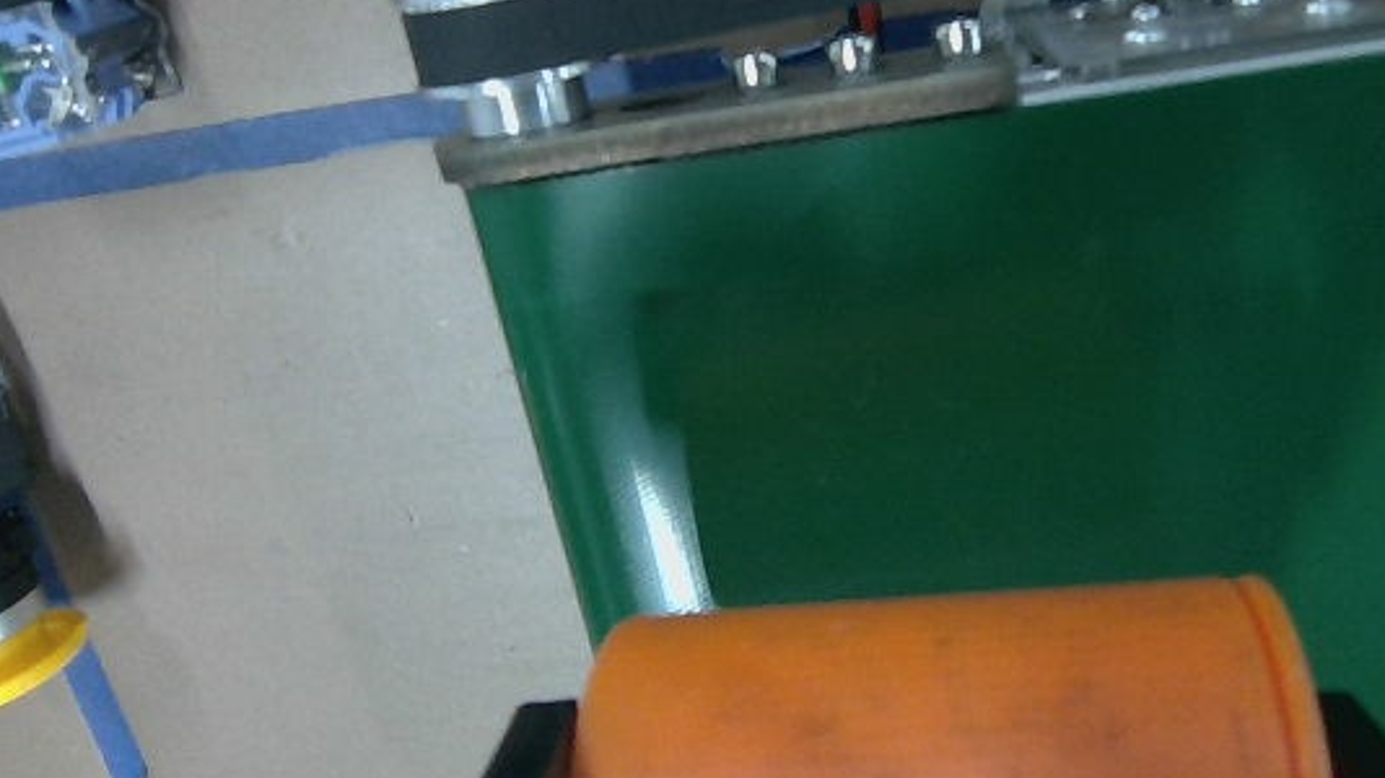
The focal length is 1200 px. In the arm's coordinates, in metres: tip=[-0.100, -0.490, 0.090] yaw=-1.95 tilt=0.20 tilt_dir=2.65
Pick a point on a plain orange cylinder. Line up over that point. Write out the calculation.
Plain orange cylinder: at (1080, 748)
Going straight down, the gripper lands at: (916, 608)
Gap right in the picture ≈ 0.015 m
Gap up in the picture ≈ 0.021 m (measured in the arm's xy plane; from this camera angle, the point appears below the landing spot)
Picture right, in the arm's axes = (cos(yaw), sin(yaw)) = (cos(-1.95), sin(-1.95)) = (-0.370, -0.929)
Picture up, in the arm's axes = (-sin(yaw), cos(yaw)) = (0.929, -0.370)
Move = gap right × picture right + gap up × picture up = 0.015 × (-0.370, -0.929) + 0.021 × (0.929, -0.370) = (0.014, -0.022) m
Goal = tip + move = (-0.100, -0.490) + (0.014, -0.022) = (-0.086, -0.512) m
Length of the move = √(0.014² + (-0.022)²) = 0.026 m
Already lined up (within 0.02 m)? 0.026 ≥ 0.02, so no
